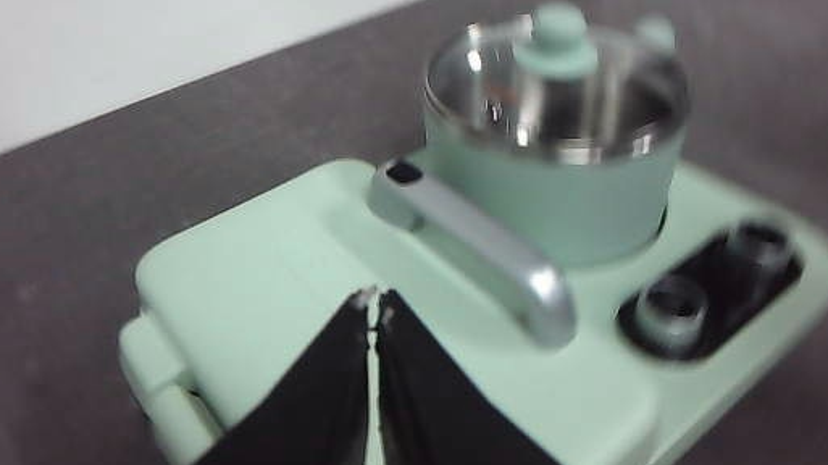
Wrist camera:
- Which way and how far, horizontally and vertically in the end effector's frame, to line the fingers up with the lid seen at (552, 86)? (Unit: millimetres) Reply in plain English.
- The sideways and vertical offset from the gripper's axis to the lid seen at (552, 86) is 106 millimetres to the right and 53 millimetres down.
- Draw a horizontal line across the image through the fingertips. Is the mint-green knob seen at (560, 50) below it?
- No.
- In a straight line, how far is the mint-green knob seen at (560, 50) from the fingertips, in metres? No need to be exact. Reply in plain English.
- Distance from the claw tips to the mint-green knob seen at (560, 50) is estimated at 0.34 metres.
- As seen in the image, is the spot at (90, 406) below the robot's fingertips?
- Yes.
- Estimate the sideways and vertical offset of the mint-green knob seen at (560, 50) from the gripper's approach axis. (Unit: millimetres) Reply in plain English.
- To center the mint-green knob seen at (560, 50) on the tool axis, the gripper moves 109 millimetres to the right and 31 millimetres down.
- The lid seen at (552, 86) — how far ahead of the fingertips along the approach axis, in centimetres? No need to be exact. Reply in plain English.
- Only counting the approach direction, the lid seen at (552, 86) is forward of the fingertip plane by 32 centimetres.
